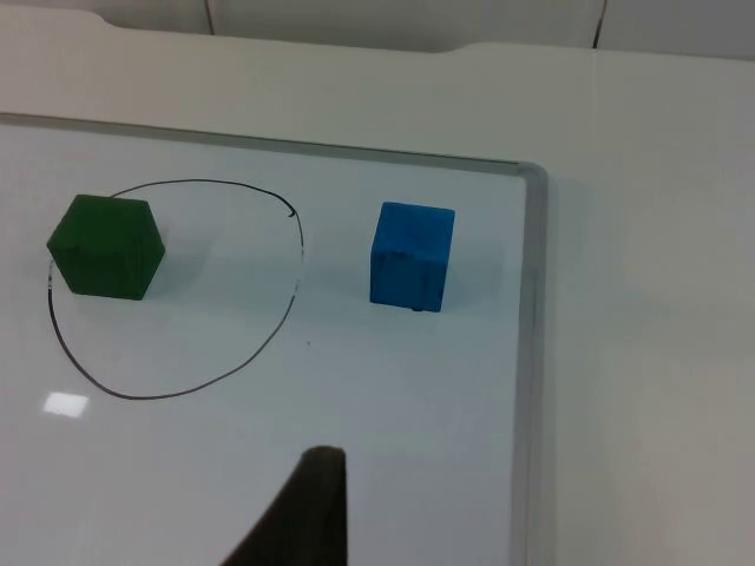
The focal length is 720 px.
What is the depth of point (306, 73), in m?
0.698
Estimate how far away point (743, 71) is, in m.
0.696
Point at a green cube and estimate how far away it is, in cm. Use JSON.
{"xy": [106, 247], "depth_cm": 46.0}
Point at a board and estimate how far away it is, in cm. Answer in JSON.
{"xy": [111, 480], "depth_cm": 41.2}
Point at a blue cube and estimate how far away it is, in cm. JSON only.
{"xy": [413, 236], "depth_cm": 46.6}
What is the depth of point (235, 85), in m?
0.684
